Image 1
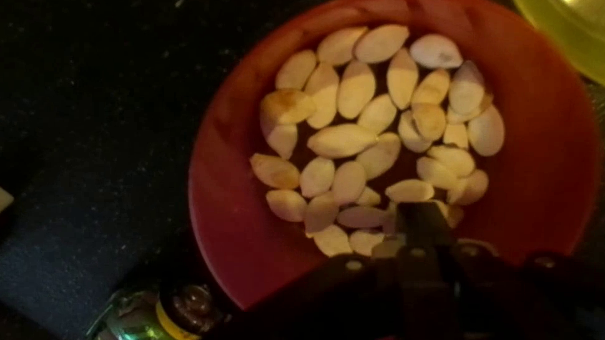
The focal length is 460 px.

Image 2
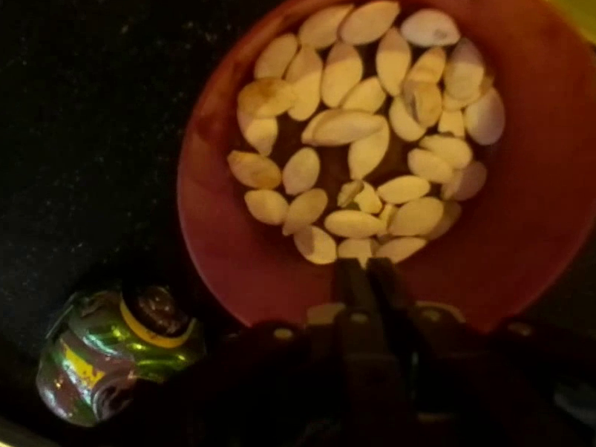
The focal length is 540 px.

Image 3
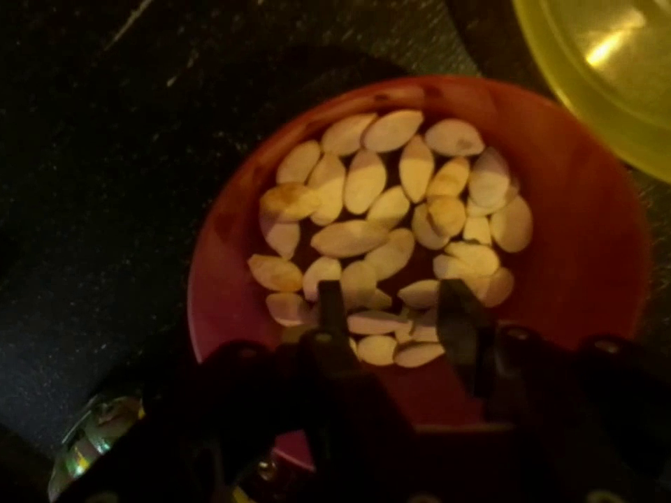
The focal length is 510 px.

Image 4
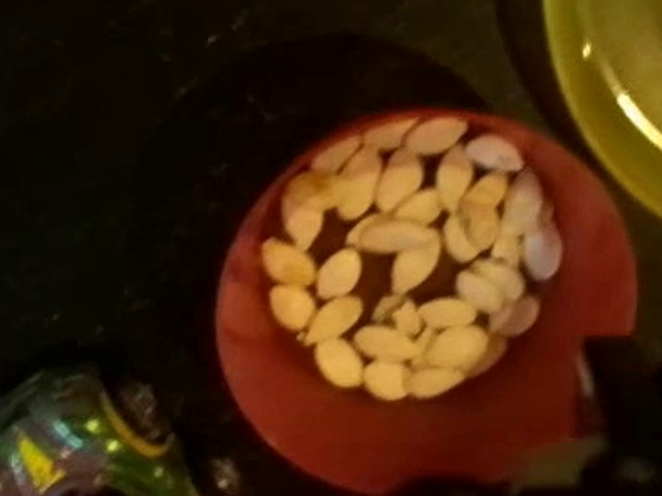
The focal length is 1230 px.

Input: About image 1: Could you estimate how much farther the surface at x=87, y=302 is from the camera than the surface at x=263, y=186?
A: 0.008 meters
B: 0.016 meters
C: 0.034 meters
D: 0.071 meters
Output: C
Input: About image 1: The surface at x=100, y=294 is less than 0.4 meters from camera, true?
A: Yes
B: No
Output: A
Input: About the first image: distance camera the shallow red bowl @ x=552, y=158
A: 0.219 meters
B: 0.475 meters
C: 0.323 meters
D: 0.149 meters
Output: D
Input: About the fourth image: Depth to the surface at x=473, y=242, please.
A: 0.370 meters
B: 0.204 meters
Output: A
